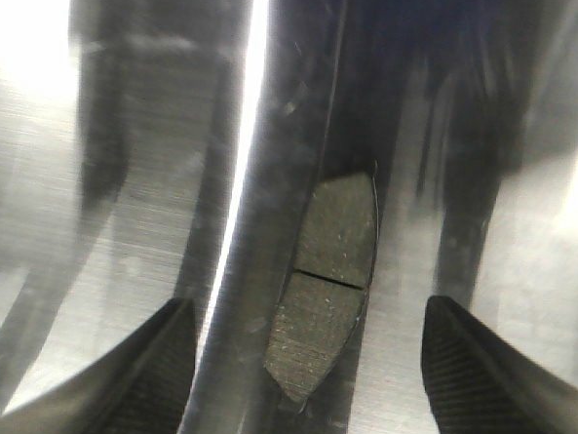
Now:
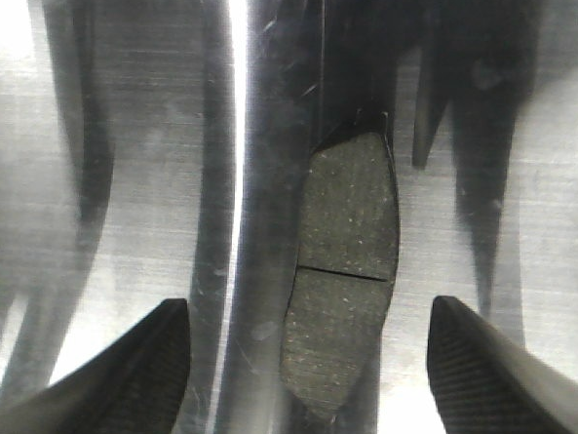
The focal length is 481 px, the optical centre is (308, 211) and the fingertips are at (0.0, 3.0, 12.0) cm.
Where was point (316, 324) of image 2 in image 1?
[301, 318]
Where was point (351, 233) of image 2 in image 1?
[338, 247]
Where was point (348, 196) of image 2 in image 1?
[340, 218]
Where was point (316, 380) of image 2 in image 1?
[293, 367]
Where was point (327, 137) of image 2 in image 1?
[329, 173]
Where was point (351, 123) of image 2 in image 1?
[348, 165]
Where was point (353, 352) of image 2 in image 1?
[327, 345]
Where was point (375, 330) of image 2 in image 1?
[347, 328]
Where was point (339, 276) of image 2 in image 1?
[324, 280]
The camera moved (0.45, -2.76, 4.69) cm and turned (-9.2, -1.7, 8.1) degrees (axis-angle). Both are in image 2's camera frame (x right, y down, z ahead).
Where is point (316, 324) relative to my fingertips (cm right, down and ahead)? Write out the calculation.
In image 1: (301, 318)
Lens distortion: small
Without the rotation = (301, 318) rotated by (9.2, 1.7, -8.1) degrees = (325, 238)
Disparity in y = 238 - 324 = -86 px
Pixels from centre = 238 - 211 = 27 px
Depth = (focal length * move down - pixels from centre * move ahead) / disparity = (481 * (-2.76) - 27 * 4.69) / (-86) = (-1327.56 - 126.63) / (-86) = -1454.19 / (-86) = 16.9 cm
Right of the camera = (x - centre x) * depth / focal length = (316 - 308) * 16.9 / 481 = 0.3 cm
Down from the camera = (y - centre y) * depth / focal length = (324 - 211) * 16.9 / 481 = 4.0 cm
Offset = (right, down, depth) - fingertips = (0.3, 4.0, 16.9) - (0.0, 3.0, 12.0) = (0.3, 1.0, 4.9) cm
Between the fingers? no
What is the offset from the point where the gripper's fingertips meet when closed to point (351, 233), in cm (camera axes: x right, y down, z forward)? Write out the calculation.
In image 1: (338, 247)
Lens distortion: small
Without the rotation = (338, 247) rotated by (9.2, 1.7, -8.1) degrees = (352, 164)
Disparity in y = 164 - 233 = -69 px
Pixels from centre = 164 - 211 = -47 px
Depth = (focal length * move down - pixels from centre * move ahead) / disparity = (481 * (-2.76) - (-47) * 4.69) / (-69) = (-1327.56 - (-220.43)) / (-69) = -1107.13 / (-69) = 16.0 cm
Right of the camera = (x - centre x) * depth / focal length = (351 - 308) * 16.0 / 481 = 1.4 cm
Down from the camera = (y - centre y) * depth / focal length = (233 - 211) * 16.0 / 481 = 0.7 cm
Offset = (right, down, depth) - fingertips = (1.4, 0.7, 16.0) - (0.0, 3.0, 12.0) = (1.4, -2.3, 4.0) cm
Between the fingers? no
